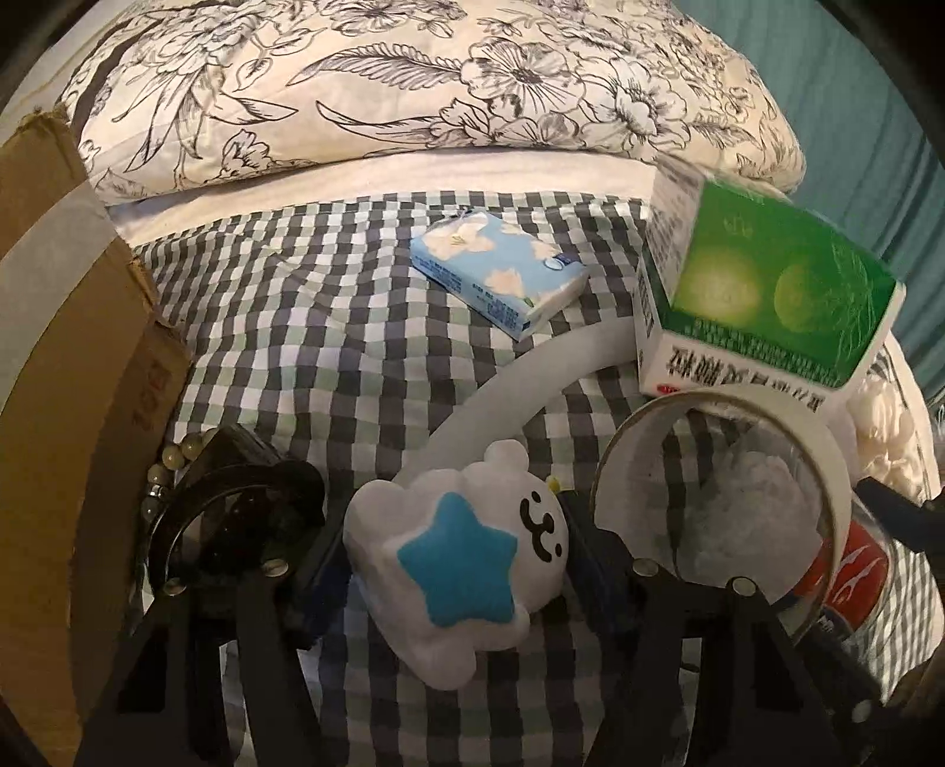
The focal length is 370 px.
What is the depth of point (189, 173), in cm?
20.9
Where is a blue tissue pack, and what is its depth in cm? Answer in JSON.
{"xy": [502, 272], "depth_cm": 15.1}
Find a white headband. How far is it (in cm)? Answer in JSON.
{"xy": [508, 384], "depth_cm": 13.8}
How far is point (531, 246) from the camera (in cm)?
16.0
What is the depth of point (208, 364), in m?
0.150
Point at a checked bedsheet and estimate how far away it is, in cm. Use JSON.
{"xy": [284, 331], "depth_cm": 15.2}
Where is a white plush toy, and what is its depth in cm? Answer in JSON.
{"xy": [467, 561], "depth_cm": 7.2}
